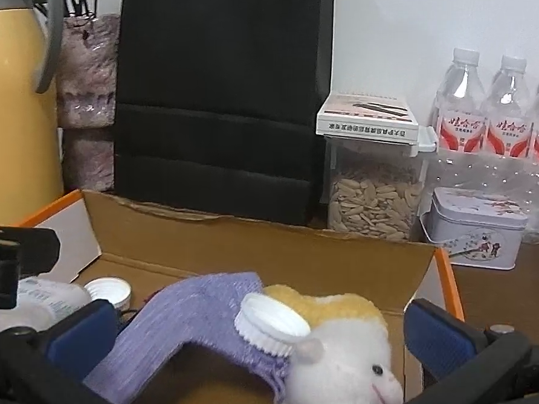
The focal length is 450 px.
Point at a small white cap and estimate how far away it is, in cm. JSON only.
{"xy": [267, 323], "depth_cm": 22.4}
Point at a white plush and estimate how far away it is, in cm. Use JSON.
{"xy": [335, 384], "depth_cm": 20.0}
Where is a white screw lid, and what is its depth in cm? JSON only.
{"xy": [469, 57], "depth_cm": 47.4}
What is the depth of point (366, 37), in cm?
53.3
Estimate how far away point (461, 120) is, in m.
0.486
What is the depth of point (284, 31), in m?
0.447
